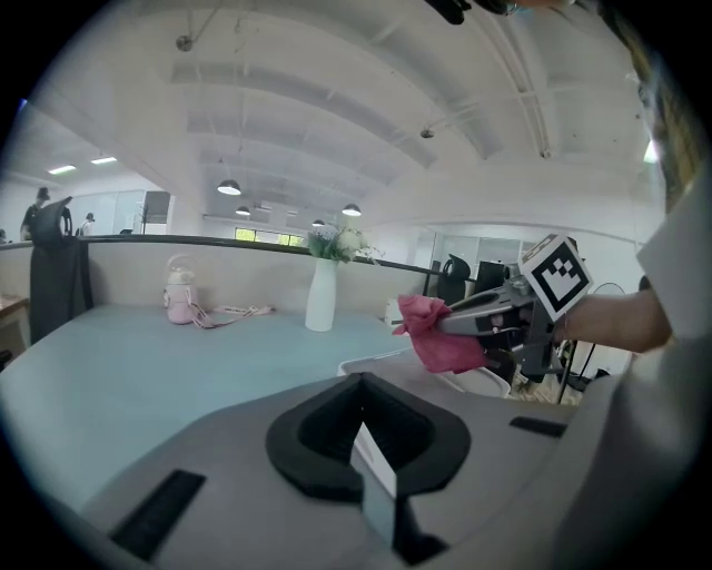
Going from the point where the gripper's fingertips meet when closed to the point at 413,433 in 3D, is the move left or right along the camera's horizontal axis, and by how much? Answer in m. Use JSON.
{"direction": "right", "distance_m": 0.017}

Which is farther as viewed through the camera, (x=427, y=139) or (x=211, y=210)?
(x=211, y=210)

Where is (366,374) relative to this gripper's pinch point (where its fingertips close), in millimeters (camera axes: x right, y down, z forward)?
(-2, 4, -7)

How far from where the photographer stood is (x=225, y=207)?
425.7 cm

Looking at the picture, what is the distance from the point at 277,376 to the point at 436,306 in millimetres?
317

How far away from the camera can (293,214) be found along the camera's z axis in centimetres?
516.1

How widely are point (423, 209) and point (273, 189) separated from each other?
13.897 ft

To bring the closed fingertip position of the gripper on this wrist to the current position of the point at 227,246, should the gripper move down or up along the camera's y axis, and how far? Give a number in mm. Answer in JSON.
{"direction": "up", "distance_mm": 201}

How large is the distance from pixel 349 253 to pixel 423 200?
3643 millimetres

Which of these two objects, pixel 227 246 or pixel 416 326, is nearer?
pixel 416 326

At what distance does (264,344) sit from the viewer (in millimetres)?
392

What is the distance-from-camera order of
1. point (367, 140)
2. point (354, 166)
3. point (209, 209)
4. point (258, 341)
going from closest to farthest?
1. point (258, 341)
2. point (367, 140)
3. point (354, 166)
4. point (209, 209)

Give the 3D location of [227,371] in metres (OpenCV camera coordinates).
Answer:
(-0.259, 0.167, 0.265)

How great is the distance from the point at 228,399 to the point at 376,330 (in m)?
0.51

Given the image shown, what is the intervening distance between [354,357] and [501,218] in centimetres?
322.3

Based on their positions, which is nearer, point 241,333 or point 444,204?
point 241,333

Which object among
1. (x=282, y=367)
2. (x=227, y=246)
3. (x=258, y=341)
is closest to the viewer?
(x=282, y=367)

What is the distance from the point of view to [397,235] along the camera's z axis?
443.7 cm

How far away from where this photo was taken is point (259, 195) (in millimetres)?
4386

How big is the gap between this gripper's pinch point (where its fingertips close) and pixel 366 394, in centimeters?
2.1

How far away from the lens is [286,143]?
2.71 m

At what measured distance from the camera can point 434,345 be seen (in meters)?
0.22

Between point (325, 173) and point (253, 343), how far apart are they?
4555 mm

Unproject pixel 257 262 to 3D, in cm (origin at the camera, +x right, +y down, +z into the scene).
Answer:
(-37.2, -9.6, 56.9)

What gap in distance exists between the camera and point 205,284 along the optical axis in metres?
0.48

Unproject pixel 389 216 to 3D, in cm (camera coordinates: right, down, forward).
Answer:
(83.6, -183.5, 407.5)

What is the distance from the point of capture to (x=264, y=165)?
3.26 m
